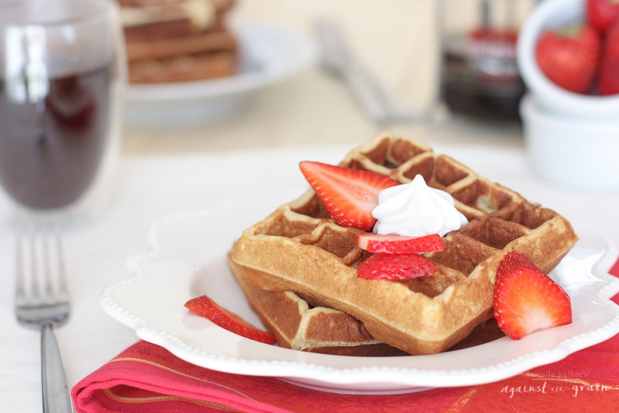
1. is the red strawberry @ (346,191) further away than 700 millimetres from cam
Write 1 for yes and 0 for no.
0
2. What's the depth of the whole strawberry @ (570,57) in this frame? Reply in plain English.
Looks like 590 millimetres.
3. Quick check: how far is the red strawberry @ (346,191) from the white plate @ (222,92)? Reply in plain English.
The distance is about 315 millimetres.
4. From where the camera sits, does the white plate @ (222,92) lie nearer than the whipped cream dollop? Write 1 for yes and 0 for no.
0
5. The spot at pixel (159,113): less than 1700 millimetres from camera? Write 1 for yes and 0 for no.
1
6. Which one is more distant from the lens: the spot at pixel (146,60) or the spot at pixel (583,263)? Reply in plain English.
Looks like the spot at pixel (146,60).
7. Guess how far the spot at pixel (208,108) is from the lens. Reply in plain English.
787 millimetres.
